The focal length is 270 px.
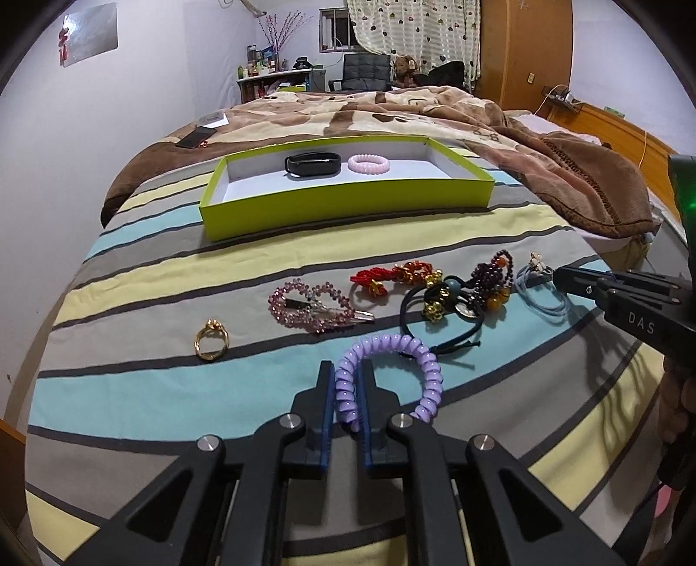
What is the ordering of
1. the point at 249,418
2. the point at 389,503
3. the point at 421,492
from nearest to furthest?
the point at 421,492 < the point at 389,503 < the point at 249,418

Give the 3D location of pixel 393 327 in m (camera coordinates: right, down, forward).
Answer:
(0.027, 0.016, 0.147)

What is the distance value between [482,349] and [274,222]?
0.577 ft

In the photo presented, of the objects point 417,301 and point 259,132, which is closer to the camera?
point 417,301

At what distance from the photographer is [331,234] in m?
0.203

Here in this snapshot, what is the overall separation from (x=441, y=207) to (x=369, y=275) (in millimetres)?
129

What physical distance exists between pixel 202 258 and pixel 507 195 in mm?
335

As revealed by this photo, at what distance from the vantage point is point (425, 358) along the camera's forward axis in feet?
0.411

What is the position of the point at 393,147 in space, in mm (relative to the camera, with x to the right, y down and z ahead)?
(66, -205, 316)

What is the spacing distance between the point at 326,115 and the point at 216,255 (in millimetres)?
819

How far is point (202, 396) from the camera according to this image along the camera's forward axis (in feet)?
0.386

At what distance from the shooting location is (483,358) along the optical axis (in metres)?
0.131

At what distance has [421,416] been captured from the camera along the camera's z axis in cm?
10.7

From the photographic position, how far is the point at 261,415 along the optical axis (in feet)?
0.370

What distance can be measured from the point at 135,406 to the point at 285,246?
0.496 feet

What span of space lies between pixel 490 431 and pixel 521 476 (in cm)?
6.3

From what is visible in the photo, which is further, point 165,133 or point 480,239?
point 165,133

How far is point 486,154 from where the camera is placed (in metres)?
0.588

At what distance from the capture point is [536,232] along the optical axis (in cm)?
21.7

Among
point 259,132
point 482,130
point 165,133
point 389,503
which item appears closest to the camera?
point 389,503

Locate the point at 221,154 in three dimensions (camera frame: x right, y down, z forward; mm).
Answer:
(-306, -359, 544)

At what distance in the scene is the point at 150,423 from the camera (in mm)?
103

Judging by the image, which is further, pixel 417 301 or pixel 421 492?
pixel 417 301
